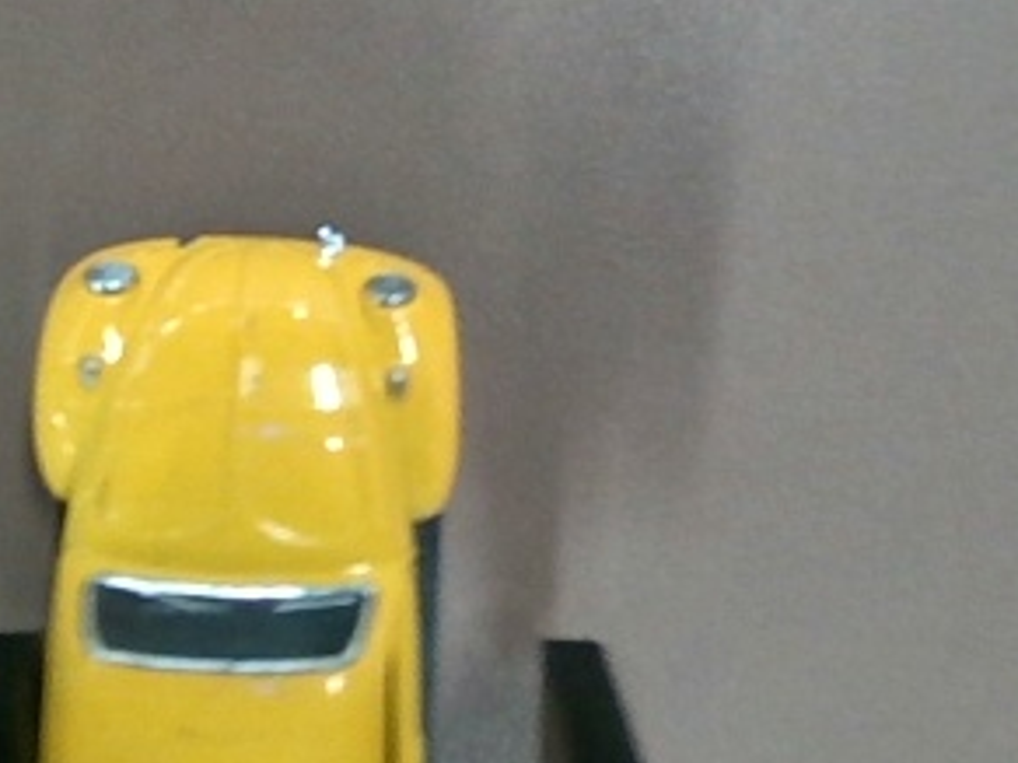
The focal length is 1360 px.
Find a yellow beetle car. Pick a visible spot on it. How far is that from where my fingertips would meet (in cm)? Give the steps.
Where the fingertips would meet: pixel (304, 705), depth ≈ 16.4 cm
Yellow beetle car: pixel (250, 397), depth ≈ 13.1 cm
Forward = object depth − fingertip depth = 13.1 − 16.4 = -3.3 cm
Right of the fingertips ≈ -0.3 cm
Down from the fingertips ≈ -4.2 cm
Straight-line distance = √(forward² + right² + down²) = √((-3.3)² + (-0.3)² + (-4.2)²) = 5.3 cm
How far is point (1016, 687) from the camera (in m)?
0.170
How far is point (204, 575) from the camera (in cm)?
12.8
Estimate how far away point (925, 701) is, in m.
0.170
